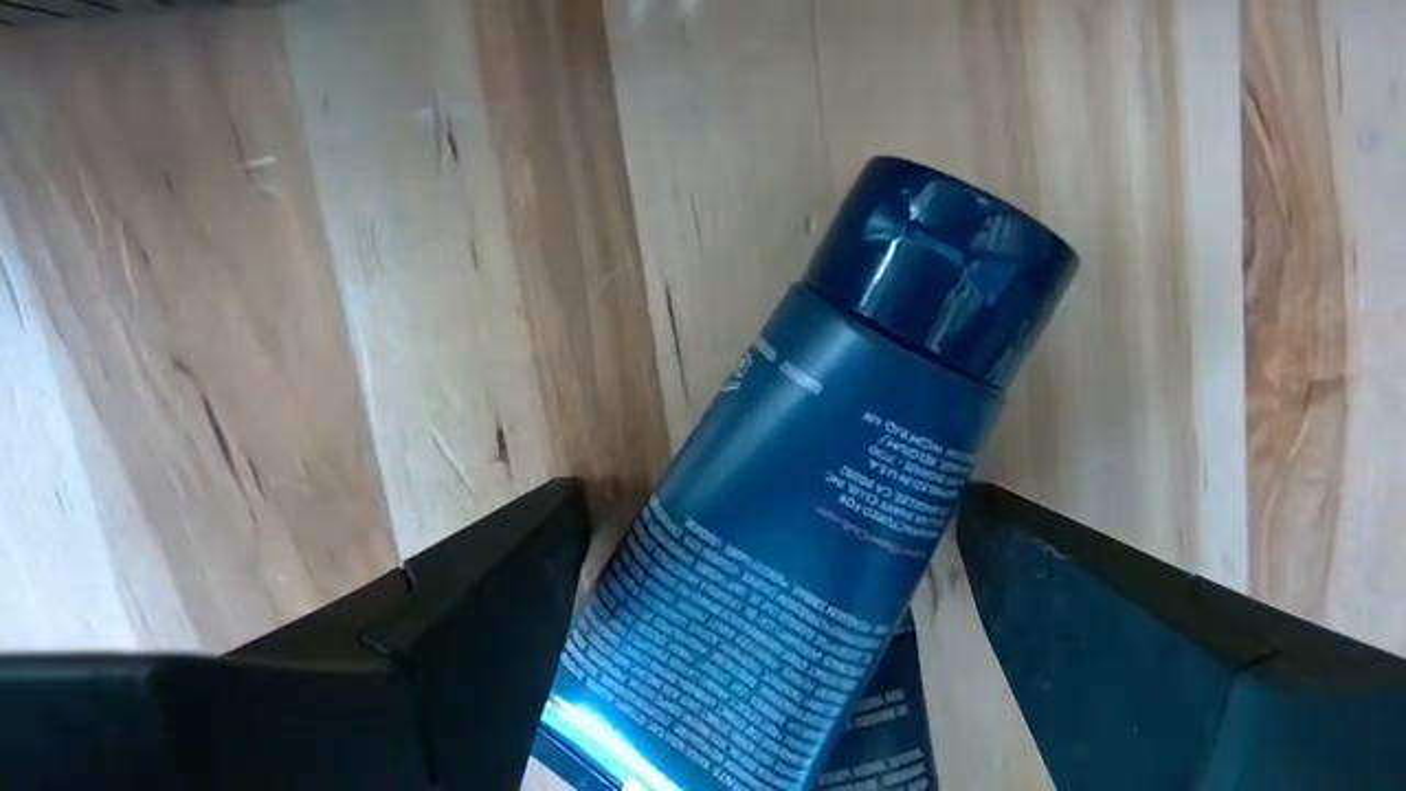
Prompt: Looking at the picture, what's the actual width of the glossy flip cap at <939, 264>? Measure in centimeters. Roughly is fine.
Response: Approx. 2 centimeters

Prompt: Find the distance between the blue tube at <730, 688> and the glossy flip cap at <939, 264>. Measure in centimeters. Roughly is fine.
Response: Approx. 6 centimeters

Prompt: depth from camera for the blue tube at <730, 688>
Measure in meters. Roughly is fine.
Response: Approx. 0.09 meters

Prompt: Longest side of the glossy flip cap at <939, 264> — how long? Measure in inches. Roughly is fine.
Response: Approx. 1 inch

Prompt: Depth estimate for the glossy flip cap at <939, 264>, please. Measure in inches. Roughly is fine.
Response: Approx. 3 inches

